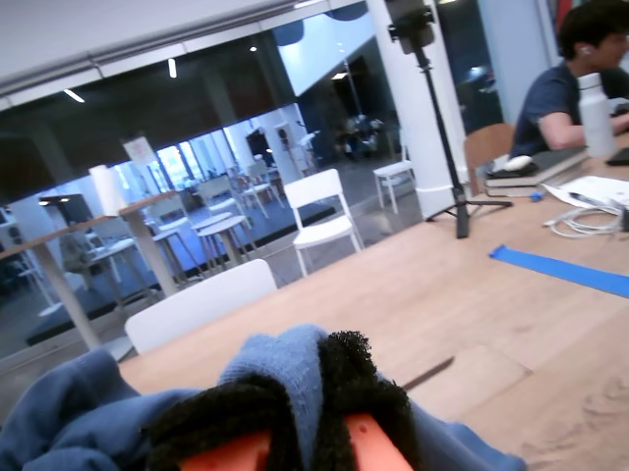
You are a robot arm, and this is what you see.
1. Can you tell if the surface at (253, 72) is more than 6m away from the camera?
No
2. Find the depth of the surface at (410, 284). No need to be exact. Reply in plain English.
Somewhere near 0.7m.
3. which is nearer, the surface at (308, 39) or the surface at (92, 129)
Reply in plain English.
The surface at (92, 129), by the look of it.
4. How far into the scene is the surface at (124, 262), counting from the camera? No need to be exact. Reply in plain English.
Close to 2.9m.
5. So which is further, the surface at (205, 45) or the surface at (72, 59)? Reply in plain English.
Looks like the surface at (205, 45).
